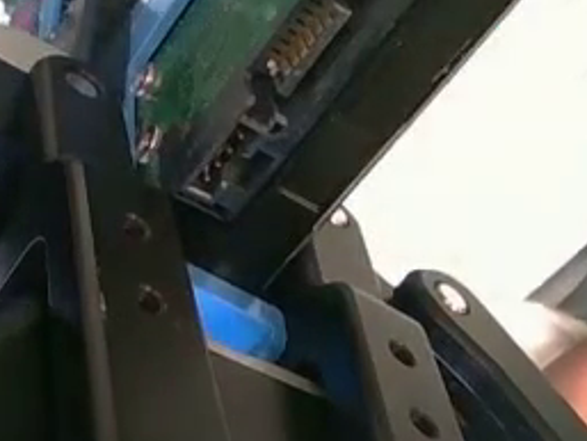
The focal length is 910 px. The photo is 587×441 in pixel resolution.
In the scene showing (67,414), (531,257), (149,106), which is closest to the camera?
(67,414)

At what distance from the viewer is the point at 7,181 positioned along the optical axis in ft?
0.349

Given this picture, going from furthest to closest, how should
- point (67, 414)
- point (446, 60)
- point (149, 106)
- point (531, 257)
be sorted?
point (531, 257) → point (149, 106) → point (446, 60) → point (67, 414)

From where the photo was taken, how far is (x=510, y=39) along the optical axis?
0.546 metres

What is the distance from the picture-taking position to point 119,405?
7.2 cm

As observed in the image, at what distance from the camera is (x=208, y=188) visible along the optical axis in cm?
11.4

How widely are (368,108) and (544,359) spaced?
915 mm

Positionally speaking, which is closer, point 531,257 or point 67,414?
point 67,414

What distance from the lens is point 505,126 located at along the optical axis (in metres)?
0.590

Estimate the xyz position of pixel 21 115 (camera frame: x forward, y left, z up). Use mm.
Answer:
(109, 34, 13)

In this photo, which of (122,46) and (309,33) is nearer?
(309,33)

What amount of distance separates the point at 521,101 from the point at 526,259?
13.4 centimetres

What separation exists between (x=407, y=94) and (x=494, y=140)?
1.645 feet

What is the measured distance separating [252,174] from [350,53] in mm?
19

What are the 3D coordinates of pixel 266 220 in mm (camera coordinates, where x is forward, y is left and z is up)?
(115, 4, 0)

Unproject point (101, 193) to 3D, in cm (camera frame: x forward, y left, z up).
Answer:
(9.3, 2.0, 0.3)

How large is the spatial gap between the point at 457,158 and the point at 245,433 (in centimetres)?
52.3

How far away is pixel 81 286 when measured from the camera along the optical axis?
81 mm

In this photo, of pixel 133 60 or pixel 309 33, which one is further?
pixel 133 60

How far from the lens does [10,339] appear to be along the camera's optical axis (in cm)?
8.0

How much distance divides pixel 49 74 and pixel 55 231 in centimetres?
3.1

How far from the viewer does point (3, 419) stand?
0.073 meters

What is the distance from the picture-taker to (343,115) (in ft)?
0.356
